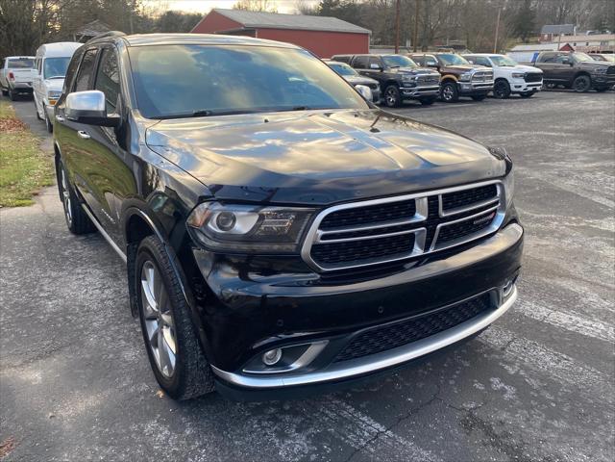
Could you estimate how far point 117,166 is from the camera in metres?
3.22

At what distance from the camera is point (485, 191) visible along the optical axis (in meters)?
2.69

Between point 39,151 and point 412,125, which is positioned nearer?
point 412,125

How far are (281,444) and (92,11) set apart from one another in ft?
122

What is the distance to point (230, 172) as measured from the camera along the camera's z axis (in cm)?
228

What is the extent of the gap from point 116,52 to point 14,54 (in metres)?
33.6

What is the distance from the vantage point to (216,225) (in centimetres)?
217

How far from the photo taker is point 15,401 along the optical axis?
2.79 m

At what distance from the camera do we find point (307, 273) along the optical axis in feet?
7.02

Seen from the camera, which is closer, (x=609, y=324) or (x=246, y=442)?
(x=246, y=442)

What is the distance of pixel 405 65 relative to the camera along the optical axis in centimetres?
2017

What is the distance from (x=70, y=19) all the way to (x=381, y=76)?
2292 cm

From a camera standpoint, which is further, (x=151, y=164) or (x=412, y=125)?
(x=412, y=125)

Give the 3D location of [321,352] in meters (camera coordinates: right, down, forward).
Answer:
(0.06, 0.51, 2.19)

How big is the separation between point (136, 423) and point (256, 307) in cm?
108

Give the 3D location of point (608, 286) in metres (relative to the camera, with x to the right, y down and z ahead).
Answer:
(2.46, 0.45, 4.25)

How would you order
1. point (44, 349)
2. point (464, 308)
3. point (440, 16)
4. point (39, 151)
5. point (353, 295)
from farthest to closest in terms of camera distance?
point (440, 16) > point (39, 151) > point (44, 349) > point (464, 308) > point (353, 295)

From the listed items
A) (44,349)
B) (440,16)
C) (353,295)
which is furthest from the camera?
(440,16)

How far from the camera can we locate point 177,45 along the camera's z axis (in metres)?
3.81

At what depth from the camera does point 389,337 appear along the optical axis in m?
2.37

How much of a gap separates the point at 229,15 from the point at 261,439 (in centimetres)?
4549

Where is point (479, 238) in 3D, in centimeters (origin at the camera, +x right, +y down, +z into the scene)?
(88, 4, 267)

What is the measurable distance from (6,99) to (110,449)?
26.8 m
